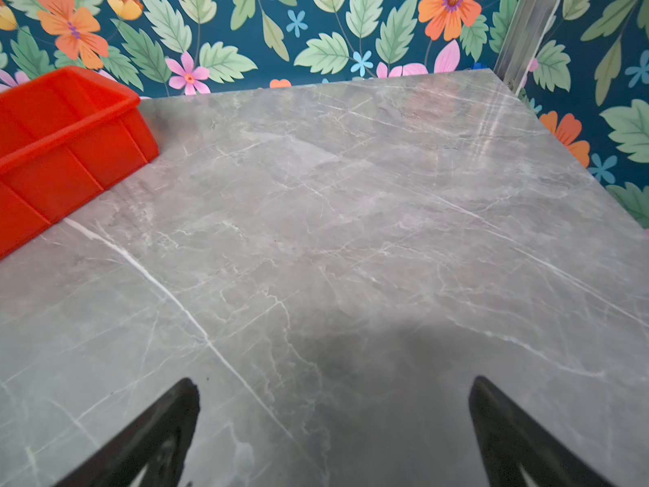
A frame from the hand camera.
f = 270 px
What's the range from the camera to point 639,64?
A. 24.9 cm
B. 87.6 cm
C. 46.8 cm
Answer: A
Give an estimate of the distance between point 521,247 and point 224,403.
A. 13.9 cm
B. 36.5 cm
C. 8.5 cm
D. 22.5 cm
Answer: D
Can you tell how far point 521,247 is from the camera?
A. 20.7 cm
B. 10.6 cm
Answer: A
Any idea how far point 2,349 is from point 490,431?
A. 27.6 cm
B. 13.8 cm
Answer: A
